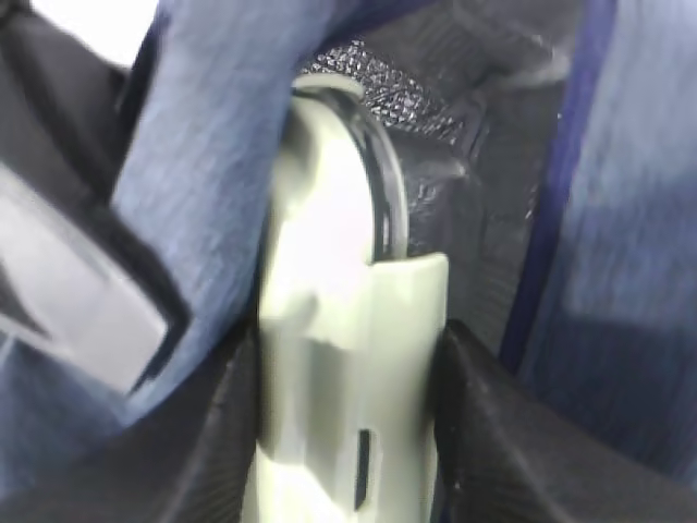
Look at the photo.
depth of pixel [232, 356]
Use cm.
about 9.7cm

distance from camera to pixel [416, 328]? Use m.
about 0.097m

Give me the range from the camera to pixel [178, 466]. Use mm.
about 67mm

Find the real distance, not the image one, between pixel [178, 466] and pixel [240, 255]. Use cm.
about 4.1cm

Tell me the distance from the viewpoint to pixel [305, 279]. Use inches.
about 3.7in

